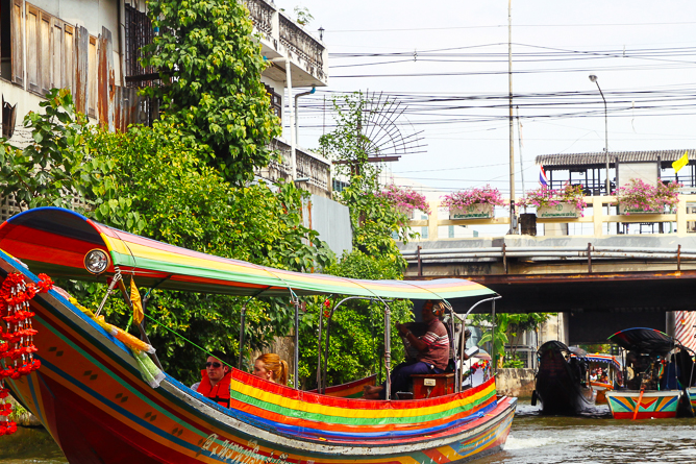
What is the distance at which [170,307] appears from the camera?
12483mm

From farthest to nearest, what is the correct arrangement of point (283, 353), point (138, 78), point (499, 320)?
point (499, 320) > point (283, 353) > point (138, 78)

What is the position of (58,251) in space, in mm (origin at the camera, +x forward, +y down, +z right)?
(7745, 156, -2255)

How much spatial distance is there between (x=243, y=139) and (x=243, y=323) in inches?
196

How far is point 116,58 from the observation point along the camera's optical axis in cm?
1605

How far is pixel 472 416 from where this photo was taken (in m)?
13.2

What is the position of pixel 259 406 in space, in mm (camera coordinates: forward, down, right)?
(8590, 1524, -770)

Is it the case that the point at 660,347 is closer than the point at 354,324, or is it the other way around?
the point at 354,324

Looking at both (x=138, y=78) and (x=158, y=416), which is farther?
(x=138, y=78)

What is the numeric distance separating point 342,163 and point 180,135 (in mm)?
10525

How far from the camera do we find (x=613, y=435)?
59.8 feet

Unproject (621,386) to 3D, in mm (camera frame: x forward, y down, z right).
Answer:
(32347, 5147, 9132)

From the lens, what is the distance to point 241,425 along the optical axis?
328 inches

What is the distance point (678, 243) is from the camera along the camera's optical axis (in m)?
22.1

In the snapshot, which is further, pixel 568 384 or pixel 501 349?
pixel 501 349

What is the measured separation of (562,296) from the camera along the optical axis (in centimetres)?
2652

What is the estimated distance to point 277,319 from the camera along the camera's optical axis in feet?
45.9

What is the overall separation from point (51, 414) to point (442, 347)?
20.1 ft

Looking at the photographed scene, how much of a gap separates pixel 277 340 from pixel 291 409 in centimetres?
996

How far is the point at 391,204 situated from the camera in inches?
948

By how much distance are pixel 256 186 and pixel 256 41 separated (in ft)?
10.3

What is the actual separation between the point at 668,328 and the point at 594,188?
24.6 ft

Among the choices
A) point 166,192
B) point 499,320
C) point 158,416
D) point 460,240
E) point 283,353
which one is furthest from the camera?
point 499,320
